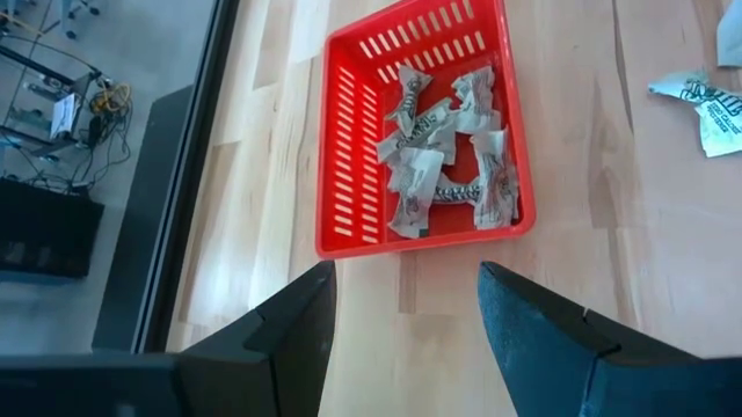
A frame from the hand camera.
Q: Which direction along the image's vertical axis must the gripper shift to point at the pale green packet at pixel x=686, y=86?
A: up
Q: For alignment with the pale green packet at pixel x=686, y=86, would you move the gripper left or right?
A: right
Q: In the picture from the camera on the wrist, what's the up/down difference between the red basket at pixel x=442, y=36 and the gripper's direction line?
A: up by 7.9 centimeters
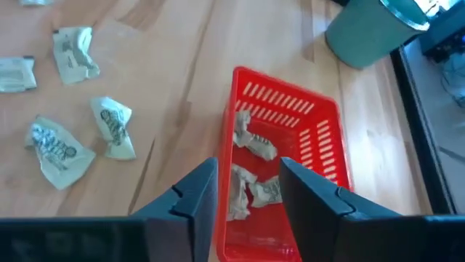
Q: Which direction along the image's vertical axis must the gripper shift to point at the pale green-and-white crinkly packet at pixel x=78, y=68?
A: up
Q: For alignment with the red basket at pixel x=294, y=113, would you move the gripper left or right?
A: right
